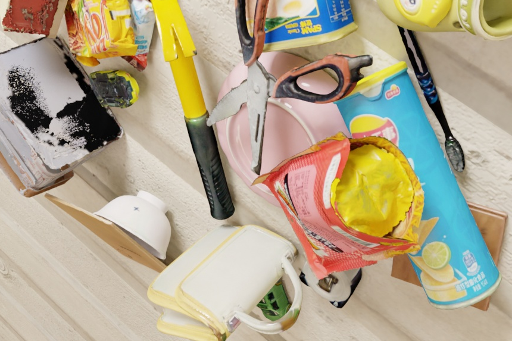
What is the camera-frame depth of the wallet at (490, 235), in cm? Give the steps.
Edges: (391, 267), (491, 297)
Actual span across the view ≈ 10.3 cm
Span in the image = √((491 - 391)² + (297 - 267)²) = 104 px
Focal length ≈ 550 px
Distance = focal length × actual span / span in the image = 550 × 10.3 / 104 = 54.5 cm
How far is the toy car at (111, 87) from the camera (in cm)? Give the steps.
Edges: (92, 87), (139, 87)
Actual span across the view ≈ 6.1 cm
Span in the image = 139 - 92 = 47 px
Distance = focal length × actual span / span in the image = 550 × 6.1 / 47 = 71.4 cm
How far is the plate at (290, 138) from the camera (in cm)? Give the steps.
Edges: (333, 70), (235, 172)
Actual span across the view ≈ 15.2 cm
Span in the image = √((333 - 235)² + (172 - 70)²) = 141 px
Distance = focal length × actual span / span in the image = 550 × 15.2 / 141 = 59.3 cm
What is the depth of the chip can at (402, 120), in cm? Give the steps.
Edges: (368, 76), (469, 304)
Actual span across the view ≈ 22.1 cm
Span in the image = √((469 - 368)² + (304 - 76)²) = 249 px
Distance = focal length × actual span / span in the image = 550 × 22.1 / 249 = 48.8 cm
